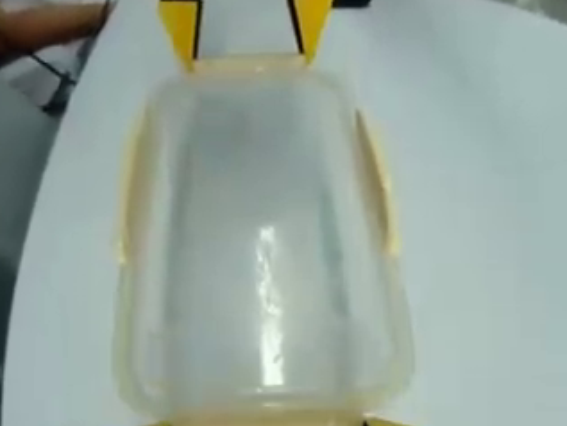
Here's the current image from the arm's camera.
pixel (206, 303) depth from viewpoint - 17.7 cm
sensor-to-pixel (433, 230) distance - 26.7 cm
pixel (20, 17) depth value - 49.5 cm
range pixel (20, 17) to pixel (108, 256) - 58.2 cm
pixel (108, 256) distance from lens - 24.6 cm
estimated depth of pixel (519, 65) - 41.0 cm
